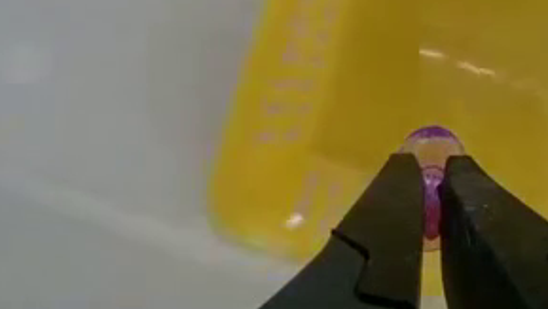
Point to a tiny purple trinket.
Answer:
(429, 146)

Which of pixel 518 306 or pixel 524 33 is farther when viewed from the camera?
pixel 524 33

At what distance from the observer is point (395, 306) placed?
0.061m

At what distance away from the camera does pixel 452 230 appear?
8.9cm

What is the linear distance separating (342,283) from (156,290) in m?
0.150

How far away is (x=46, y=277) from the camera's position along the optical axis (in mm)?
210

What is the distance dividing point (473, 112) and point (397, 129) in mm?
24

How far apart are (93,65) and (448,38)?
0.358 ft

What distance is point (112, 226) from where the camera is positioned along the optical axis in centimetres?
20.6

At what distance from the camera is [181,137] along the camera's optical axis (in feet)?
0.655

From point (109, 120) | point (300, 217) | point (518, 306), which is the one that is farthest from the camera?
point (109, 120)

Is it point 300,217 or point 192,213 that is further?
point 192,213

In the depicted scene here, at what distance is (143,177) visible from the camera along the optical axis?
20.3 centimetres

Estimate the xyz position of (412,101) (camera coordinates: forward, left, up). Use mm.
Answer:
(185, -42, 16)

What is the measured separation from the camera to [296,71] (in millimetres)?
160

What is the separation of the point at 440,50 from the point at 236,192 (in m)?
0.081

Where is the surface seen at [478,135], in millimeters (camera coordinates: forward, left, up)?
(183, -63, 6)

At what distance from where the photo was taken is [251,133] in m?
0.142
